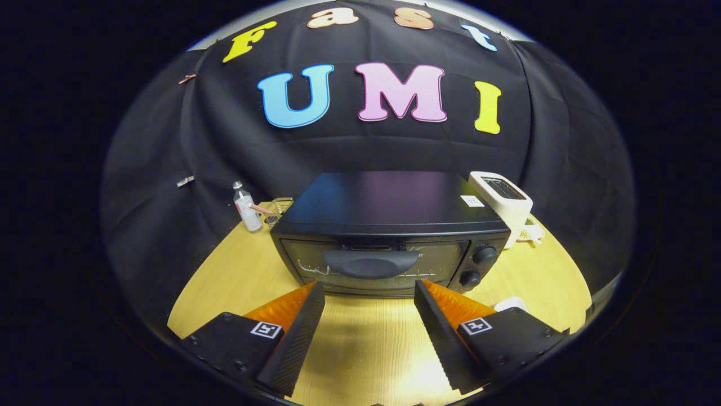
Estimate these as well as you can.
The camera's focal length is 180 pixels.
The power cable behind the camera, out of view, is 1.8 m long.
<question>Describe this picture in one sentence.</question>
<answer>A two-fingered gripper points toward a black appliance with a handle and knobs on a light wooden table, with colorful letters on a dark cloth behind it.</answer>
<question>Assess if the desk seen at (366,338) is at a larger distance from the camera than the small bottle seen at (245,208). Yes or no?</question>
<answer>no</answer>
<question>In terms of depth, which comes first from the camera: the point at (242,232) or the toaster oven seen at (388,231)?</question>
<answer>the toaster oven seen at (388,231)</answer>
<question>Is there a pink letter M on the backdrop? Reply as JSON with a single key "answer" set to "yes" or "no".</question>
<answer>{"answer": "yes"}</answer>
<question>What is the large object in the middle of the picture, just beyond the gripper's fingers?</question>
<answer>A black toaster oven</answer>
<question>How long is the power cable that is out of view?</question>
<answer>The power cable is 1.8 m long.</answer>
